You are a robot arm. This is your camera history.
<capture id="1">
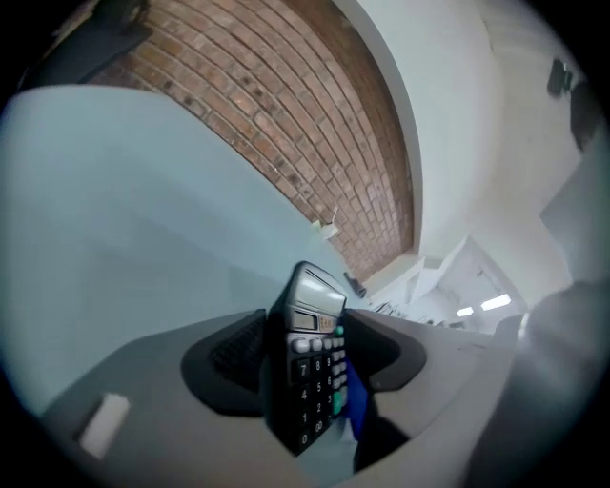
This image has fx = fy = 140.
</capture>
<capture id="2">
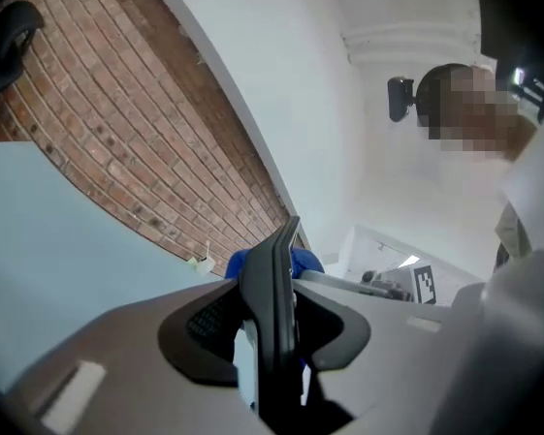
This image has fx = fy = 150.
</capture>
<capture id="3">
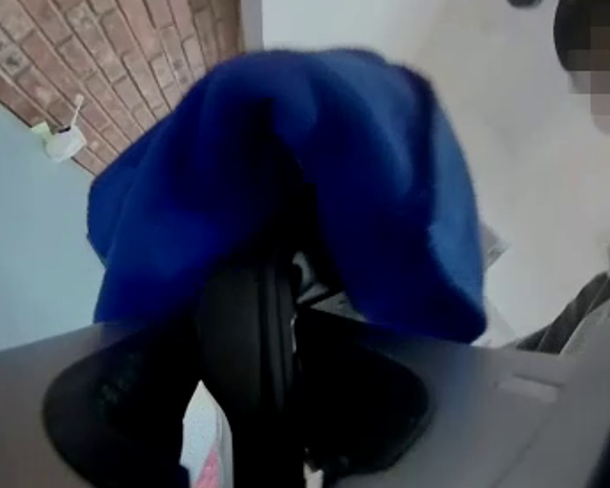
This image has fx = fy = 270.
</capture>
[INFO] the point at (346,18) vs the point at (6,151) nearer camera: point at (6,151)
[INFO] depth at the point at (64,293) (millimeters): 312
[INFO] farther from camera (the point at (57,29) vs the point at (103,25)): point at (103,25)
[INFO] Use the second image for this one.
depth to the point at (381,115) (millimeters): 1280
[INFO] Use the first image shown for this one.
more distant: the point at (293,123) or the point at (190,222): point at (293,123)
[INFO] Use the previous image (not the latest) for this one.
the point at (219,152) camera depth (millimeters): 618
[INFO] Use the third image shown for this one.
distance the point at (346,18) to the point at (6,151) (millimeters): 1109
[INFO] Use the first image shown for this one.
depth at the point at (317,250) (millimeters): 525
